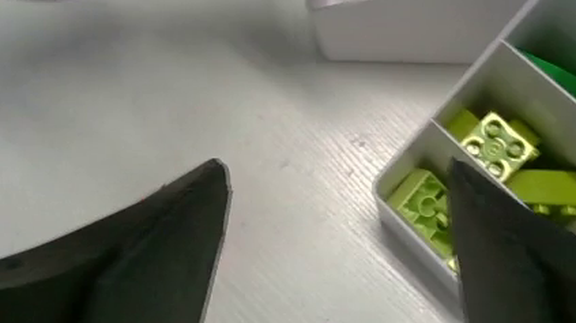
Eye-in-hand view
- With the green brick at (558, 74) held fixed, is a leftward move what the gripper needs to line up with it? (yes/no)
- No
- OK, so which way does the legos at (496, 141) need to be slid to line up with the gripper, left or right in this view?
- Left
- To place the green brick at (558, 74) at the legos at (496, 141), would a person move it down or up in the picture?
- Down
